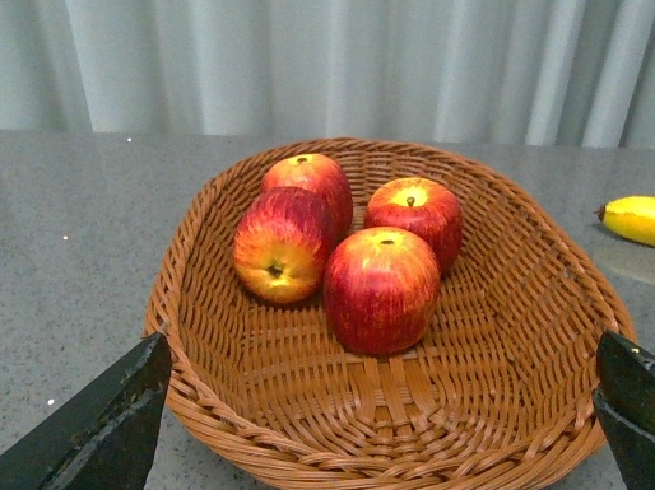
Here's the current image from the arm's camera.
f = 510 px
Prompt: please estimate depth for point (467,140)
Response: 68 centimeters

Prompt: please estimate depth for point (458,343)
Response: 31 centimeters

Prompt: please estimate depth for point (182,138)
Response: 66 centimeters

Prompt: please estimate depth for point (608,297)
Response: 25 centimeters

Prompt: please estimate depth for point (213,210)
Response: 35 centimeters

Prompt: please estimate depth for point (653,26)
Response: 60 centimeters

